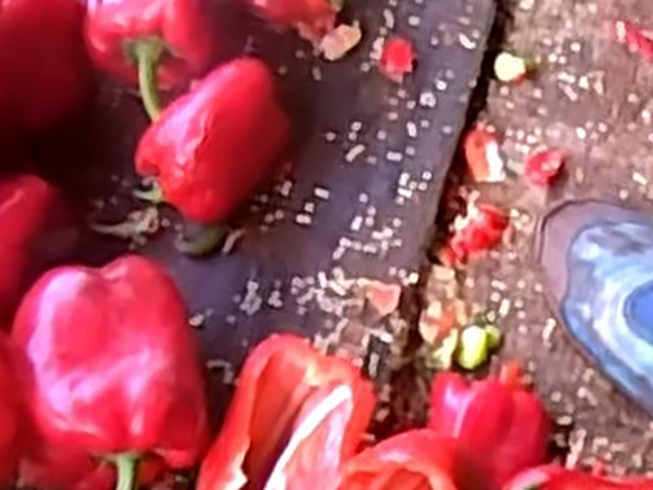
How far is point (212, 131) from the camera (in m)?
0.700
